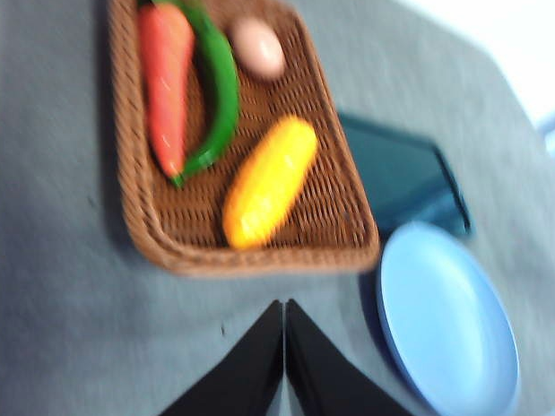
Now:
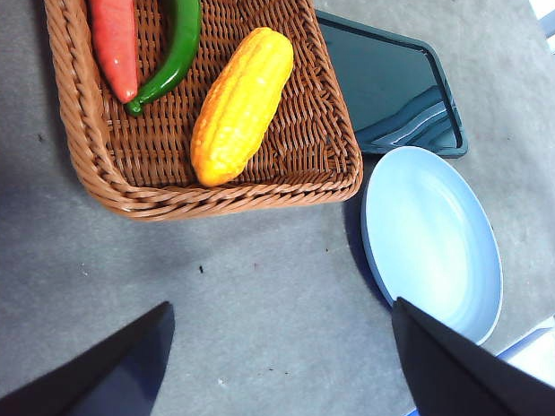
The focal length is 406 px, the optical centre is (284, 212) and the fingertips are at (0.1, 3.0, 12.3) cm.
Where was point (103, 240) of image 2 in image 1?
[135, 296]
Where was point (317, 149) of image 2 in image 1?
[335, 220]
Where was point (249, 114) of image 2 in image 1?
[277, 187]
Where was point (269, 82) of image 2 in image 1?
[294, 163]
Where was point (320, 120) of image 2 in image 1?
[338, 196]
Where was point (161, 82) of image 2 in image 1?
[201, 158]
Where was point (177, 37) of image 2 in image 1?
[216, 121]
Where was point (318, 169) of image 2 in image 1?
[336, 238]
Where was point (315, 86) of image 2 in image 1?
[334, 167]
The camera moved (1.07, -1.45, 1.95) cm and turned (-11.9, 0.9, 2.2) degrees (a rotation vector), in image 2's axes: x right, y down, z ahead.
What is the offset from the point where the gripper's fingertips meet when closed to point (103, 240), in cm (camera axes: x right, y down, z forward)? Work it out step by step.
Match in image 1: (135, 296)
Lens distortion: small
Without the rotation = (135, 296) rotated by (11.9, -0.9, -2.2) degrees = (133, 216)
Shift in x = 133 - 103 = 30 px
Pixels from centre = 133 - 284 = -151 px
Depth = (focal length * move right - pixels from centre * move ahead) / shift = (406 * 1.07 - (-151) * 1.95) / 30 = (434.42 - (-294.45)) / 30 = 728.87 / 30 = 24.3 cm
Right of the camera = (x - centre x) * depth / focal length = (103 - 284) * 24.3 / 406 = -10.8 cm
Down from the camera = (y - centre y) * depth / focal length = (240 - 212) * 24.3 / 406 = 1.7 cm
From the fingertips = (right, down, depth) - fingertips = (-10.8, 1.7, 24.3) - (0.1, 3.0, 12.3) = (-10.9, -1.3, 12.0) cm
Would the fingertips close on that exact spot? no
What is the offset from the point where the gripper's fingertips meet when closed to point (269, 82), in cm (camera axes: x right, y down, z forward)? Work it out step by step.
Match in image 1: (294, 163)
Lens distortion: small
Without the rotation = (294, 163) rotated by (11.9, -0.9, -2.2) degrees = (284, 74)
Shift in x = 284 - 269 = 15 px
Pixels from centre = 284 - 284 = 0 px
Depth = (focal length * move right - pixels from centre * move ahead) / shift = (406 * 1.07 - 0 * 1.95) / 15 = (434.42 - 0) / 15 = 434.42 / 15 = 29.0 cm
Right of the camera = (x - centre x) * depth / focal length = (269 - 284) * 29.0 / 406 = -1.1 cm
Down from the camera = (y - centre y) * depth / focal length = (82 - 212) * 29.0 / 406 = -9.3 cm
From the fingertips = (right, down, depth) - fingertips = (-1.1, -9.3, 29.0) - (0.1, 3.0, 12.3) = (-1.2, -12.3, 16.7) cm
Would the fingertips close on that exact spot? no
